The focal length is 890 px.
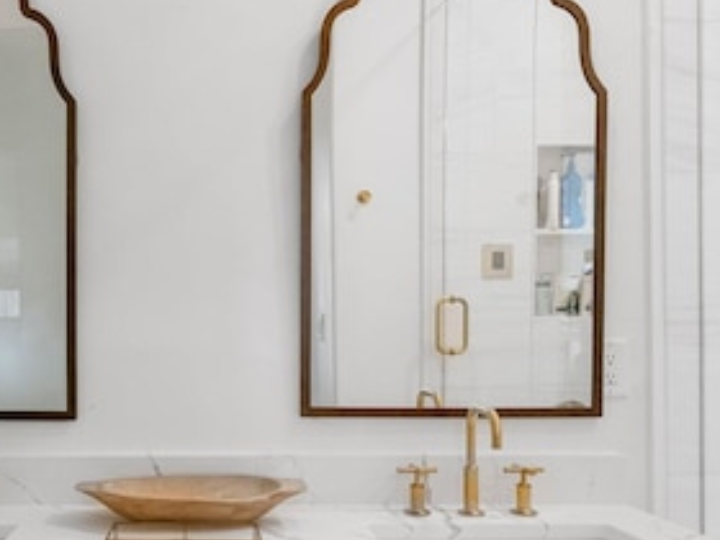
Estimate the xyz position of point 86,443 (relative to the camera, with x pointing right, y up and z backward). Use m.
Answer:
(-0.56, -0.36, -1.74)

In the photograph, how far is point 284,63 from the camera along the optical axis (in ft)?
6.09

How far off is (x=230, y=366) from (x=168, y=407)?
0.50 feet

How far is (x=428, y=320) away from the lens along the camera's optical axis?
1851 mm

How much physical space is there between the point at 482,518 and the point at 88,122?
3.61ft

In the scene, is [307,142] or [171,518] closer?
[171,518]

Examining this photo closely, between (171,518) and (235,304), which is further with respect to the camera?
(235,304)

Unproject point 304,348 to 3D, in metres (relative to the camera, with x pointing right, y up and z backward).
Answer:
(-0.11, -0.16, -1.81)

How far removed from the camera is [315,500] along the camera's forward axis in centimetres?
180

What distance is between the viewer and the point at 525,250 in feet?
6.21

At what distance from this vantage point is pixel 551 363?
191 centimetres

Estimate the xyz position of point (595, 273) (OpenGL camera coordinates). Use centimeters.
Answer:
(46, -1, -193)

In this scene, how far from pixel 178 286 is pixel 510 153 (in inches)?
28.2

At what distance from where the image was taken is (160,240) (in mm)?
1797

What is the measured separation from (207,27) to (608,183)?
88 centimetres

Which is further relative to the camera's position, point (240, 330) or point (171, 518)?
point (240, 330)

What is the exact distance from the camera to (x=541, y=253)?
6.23 ft

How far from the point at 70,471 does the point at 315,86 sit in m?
0.92

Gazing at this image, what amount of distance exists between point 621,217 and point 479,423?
0.51m

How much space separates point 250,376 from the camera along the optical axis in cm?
181

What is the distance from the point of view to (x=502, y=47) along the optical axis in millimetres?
1907
